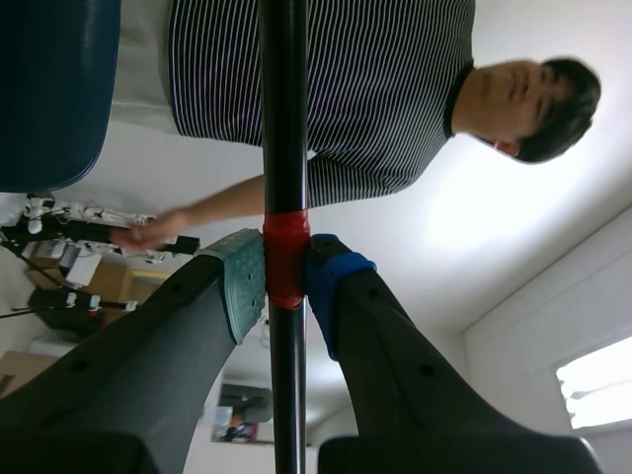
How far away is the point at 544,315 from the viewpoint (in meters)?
2.074

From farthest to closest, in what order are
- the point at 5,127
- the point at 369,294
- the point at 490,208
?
the point at 490,208, the point at 5,127, the point at 369,294

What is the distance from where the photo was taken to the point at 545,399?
79.02 inches

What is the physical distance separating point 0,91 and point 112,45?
142 mm

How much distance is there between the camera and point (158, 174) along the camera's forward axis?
5.476ft

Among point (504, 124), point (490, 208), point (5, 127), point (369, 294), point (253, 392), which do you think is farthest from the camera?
point (253, 392)

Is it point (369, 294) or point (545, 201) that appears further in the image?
point (545, 201)

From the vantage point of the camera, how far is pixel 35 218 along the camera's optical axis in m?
1.621

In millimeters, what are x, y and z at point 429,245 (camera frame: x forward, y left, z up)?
(2028, -559, -56)

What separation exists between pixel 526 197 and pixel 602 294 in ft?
1.941

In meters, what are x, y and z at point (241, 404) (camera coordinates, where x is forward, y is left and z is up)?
(2.505, 0.527, -1.106)

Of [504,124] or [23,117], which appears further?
[504,124]

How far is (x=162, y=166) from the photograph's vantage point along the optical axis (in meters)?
1.635

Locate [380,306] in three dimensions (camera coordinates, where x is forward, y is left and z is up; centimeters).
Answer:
(8.3, -1.2, -1.5)

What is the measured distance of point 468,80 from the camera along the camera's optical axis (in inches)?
29.42

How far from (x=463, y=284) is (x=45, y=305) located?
2155mm

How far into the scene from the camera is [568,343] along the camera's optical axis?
1902 mm

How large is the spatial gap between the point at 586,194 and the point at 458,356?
5.249 ft

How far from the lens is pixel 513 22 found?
1.093m

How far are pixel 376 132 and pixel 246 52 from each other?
28.0cm

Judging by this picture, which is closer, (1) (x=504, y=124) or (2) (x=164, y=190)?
(1) (x=504, y=124)

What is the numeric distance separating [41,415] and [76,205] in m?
1.832

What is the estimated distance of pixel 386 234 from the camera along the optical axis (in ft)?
6.511
